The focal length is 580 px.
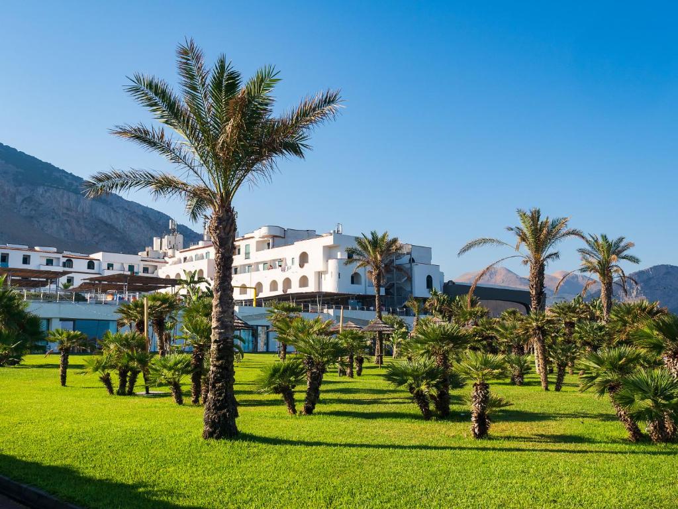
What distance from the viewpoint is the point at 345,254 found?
63062mm

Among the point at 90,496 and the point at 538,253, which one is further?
the point at 538,253

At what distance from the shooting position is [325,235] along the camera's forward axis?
63.5m

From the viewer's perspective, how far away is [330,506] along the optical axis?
7.18m

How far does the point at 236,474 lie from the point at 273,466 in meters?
0.70

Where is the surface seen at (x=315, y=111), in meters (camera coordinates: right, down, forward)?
(-0.52, -3.16, 12.75)

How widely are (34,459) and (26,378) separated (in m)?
16.1

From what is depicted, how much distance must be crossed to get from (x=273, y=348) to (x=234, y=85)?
45627 millimetres

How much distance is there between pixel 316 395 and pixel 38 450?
23.5ft

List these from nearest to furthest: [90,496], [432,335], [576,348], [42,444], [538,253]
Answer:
[90,496] → [42,444] → [432,335] → [576,348] → [538,253]

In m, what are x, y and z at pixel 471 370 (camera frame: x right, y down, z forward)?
(2.73, 2.39, 11.94)

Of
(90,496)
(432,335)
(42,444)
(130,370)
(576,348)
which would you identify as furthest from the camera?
(576,348)

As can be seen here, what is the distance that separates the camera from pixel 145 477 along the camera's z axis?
8.41 m

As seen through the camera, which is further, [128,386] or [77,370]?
[77,370]

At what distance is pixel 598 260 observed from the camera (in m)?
36.5

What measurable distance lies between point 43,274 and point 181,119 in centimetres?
4636

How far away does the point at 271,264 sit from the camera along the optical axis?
2746 inches

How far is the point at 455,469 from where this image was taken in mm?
8992

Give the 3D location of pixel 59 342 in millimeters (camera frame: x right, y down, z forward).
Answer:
(-10560, 3344, 21859)

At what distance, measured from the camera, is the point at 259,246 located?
73.1 metres

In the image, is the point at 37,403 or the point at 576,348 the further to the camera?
the point at 576,348

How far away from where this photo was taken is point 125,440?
11.0 metres

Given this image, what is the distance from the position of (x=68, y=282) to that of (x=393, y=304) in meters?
42.0
